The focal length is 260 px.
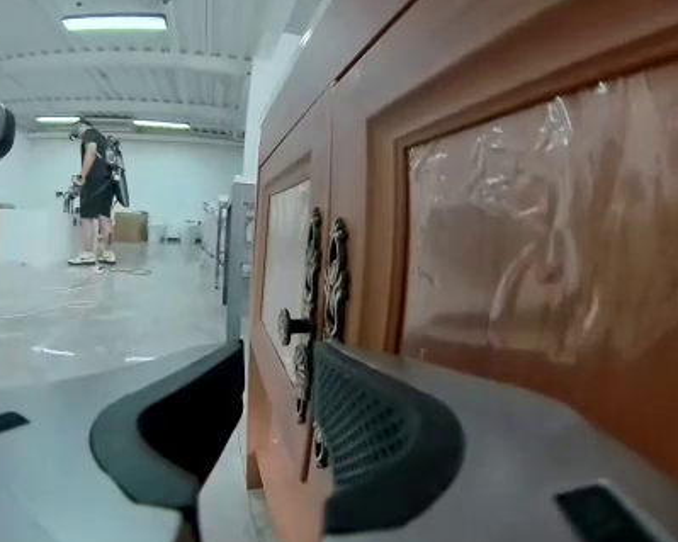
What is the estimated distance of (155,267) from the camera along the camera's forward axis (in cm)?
251.1

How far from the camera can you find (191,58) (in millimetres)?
2348

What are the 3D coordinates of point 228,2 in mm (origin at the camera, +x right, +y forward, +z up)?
(-1014, 1580, 2784)

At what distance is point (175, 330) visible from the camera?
48.74 inches

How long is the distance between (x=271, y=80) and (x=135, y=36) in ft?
6.49

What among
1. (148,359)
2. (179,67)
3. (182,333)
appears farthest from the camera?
(179,67)

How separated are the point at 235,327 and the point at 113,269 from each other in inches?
84.19

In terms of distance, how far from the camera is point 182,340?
115.1 cm

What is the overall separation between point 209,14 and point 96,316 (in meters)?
3.22

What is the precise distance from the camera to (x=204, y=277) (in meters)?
2.44

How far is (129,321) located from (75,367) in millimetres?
539

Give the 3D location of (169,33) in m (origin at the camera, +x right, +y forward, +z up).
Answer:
(-1.967, 1.800, 2.878)

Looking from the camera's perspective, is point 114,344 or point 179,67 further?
point 179,67

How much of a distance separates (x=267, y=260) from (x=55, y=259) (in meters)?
3.46

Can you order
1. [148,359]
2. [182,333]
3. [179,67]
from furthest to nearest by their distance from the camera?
[179,67], [182,333], [148,359]

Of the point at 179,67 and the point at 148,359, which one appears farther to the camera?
the point at 179,67

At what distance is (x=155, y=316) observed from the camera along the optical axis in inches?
52.54

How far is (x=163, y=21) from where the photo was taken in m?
1.35

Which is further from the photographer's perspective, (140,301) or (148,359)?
(140,301)

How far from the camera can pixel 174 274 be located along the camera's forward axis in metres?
2.36

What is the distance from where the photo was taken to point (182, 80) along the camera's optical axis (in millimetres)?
2885

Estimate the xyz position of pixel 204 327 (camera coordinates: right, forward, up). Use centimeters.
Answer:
(-75.4, 136.1, -35.3)

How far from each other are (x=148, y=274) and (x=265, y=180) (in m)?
2.62
